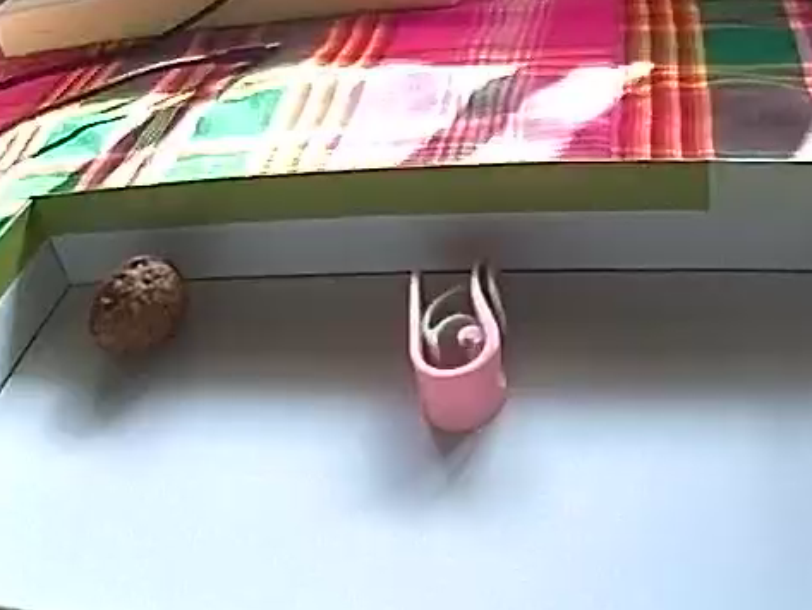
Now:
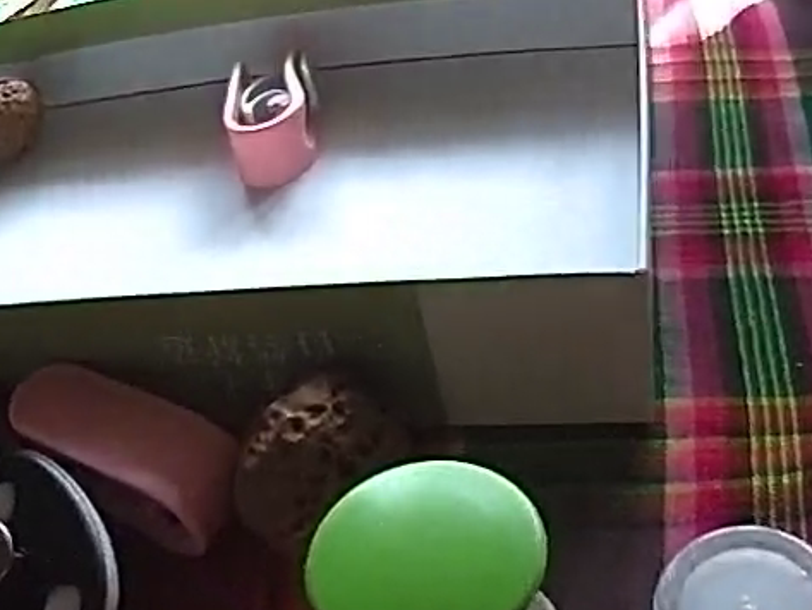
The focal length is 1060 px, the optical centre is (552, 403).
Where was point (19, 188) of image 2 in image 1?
[165, 391]
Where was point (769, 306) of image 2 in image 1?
out of view
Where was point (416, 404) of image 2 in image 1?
out of view
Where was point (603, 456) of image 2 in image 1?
out of view
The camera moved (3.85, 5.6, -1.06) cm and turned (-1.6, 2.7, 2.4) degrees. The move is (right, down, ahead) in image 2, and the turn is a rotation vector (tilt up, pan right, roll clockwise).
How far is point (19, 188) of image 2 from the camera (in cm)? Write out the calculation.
In image 1: (165, 391)
Lens distortion: too large to triangulate
Depth by eye ≈ 27.9 cm
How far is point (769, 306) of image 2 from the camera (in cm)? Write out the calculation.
In image 1: out of view, so can't triangulate
Depth by eye ≈ 21.3 cm
